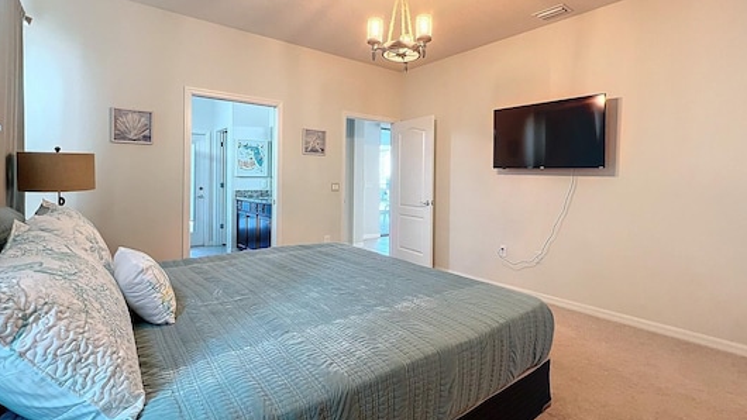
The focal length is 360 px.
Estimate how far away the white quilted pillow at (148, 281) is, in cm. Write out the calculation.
Endpoints: (126, 247), (165, 325)
True size ~ 31.8 cm
Apparent size = sqrt((165 - 126)**2 + (325 - 247)**2) = 87 px
Distance from the camera = focal length * true size / apparent size = 360 * 31.8 / 87 = 131.6 cm
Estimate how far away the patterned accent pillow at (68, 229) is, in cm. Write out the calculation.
Endpoints: (26, 220), (113, 270)
True size ~ 40.7 cm
Apparent size = sqrt((113 - 26)**2 + (270 - 220)**2) = 100 px
Distance from the camera = focal length * true size / apparent size = 360 * 40.7 / 100 = 146.5 cm
